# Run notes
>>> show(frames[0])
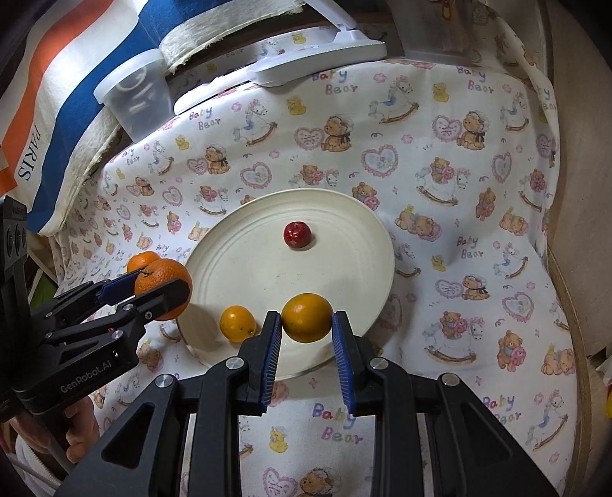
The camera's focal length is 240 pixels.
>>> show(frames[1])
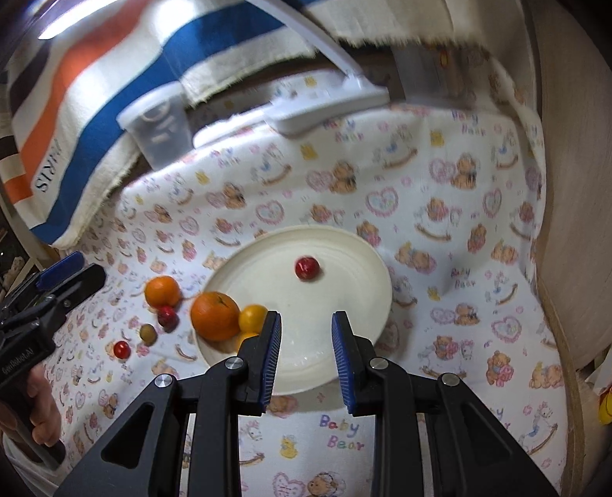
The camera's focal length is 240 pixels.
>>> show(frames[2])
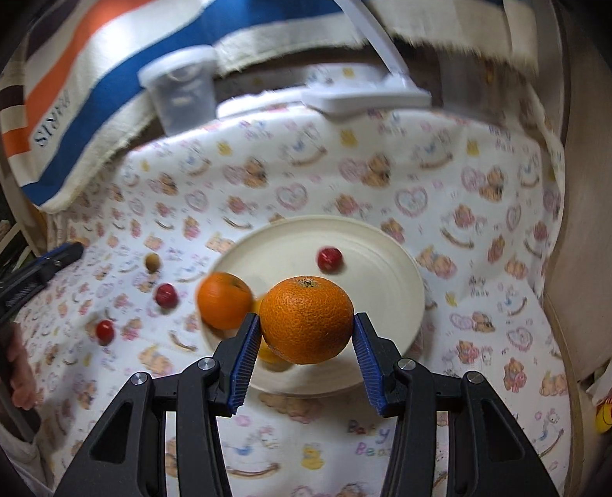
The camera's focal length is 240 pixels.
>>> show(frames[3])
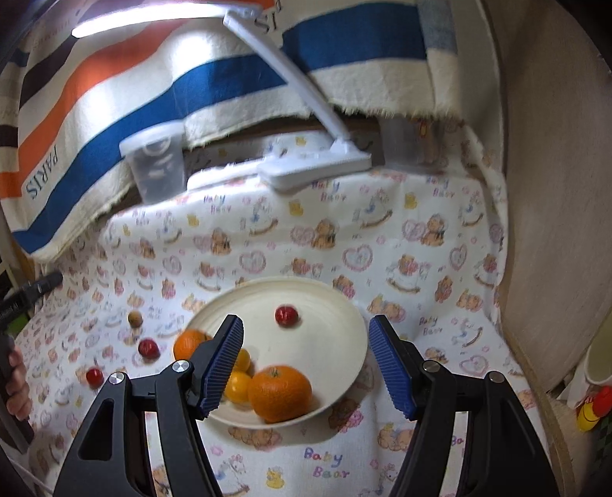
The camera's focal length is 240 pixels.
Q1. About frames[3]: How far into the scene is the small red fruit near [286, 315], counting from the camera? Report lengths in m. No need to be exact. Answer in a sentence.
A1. The depth at the small red fruit near [286, 315] is 0.25 m.

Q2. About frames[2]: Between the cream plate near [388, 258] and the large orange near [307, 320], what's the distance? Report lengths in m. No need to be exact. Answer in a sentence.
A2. The distance from the cream plate near [388, 258] to the large orange near [307, 320] is 0.14 m.

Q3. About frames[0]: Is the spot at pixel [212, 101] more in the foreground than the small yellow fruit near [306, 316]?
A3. no

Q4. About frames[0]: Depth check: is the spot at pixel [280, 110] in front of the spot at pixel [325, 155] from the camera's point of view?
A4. yes

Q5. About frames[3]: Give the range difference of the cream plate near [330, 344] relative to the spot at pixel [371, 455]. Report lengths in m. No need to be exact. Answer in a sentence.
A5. How much farther the cream plate near [330, 344] is than the spot at pixel [371, 455] from the camera: 0.10 m.

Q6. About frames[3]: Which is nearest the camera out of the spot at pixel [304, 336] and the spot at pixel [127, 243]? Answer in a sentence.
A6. Comparing how far the spot at pixel [304, 336] and the spot at pixel [127, 243] are from the camera, the nearer is the spot at pixel [304, 336].

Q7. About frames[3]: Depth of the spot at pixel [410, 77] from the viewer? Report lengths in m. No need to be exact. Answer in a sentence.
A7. The range from the camera to the spot at pixel [410, 77] is 0.15 m.

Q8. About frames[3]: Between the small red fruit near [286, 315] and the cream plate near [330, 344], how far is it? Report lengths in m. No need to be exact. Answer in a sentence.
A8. From the cream plate near [330, 344] to the small red fruit near [286, 315] it is 0.06 m.

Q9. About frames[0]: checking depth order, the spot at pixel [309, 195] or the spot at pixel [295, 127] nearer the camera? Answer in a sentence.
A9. Of the spot at pixel [309, 195] and the spot at pixel [295, 127], the shallower in depth is the spot at pixel [295, 127].

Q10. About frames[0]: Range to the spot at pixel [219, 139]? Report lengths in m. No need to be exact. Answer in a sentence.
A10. The distance between the camera and the spot at pixel [219, 139] comes out to 0.21 m.

